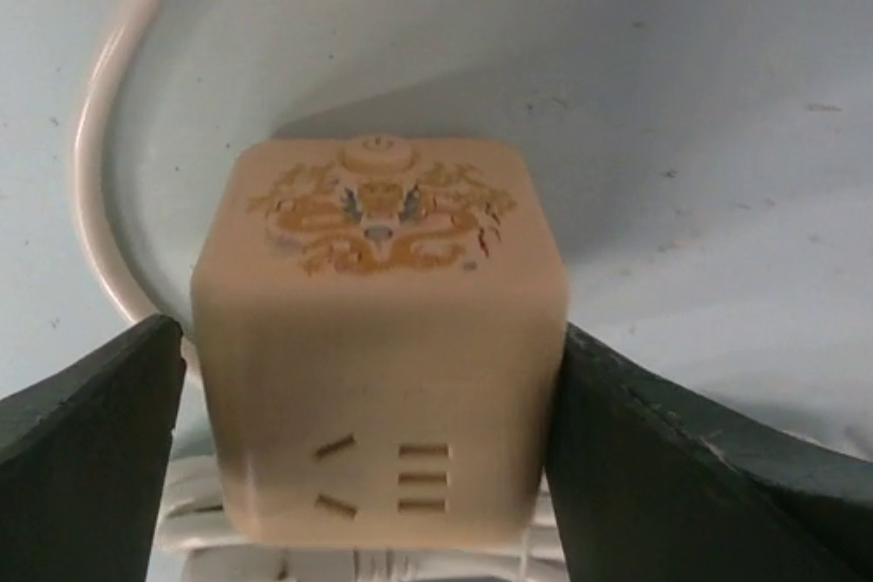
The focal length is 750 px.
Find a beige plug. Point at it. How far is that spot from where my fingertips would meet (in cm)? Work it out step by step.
Where the fingertips would meet: pixel (351, 325), depth ≈ 14.9 cm
Beige plug: pixel (381, 284), depth ≈ 10.8 cm
Forward = object depth - fingertip depth = 10.8 - 14.9 = -4.1 cm
Right of the fingertips ≈ 0.5 cm
Down from the fingertips ≈ -1.1 cm
Total distance = √(forward² + right² + down²) = √((-4.1)² + 0.5² + (-1.1)²) = 4.3 cm
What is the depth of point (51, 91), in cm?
14.9
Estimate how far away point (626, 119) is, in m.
0.148
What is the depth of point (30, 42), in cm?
14.4
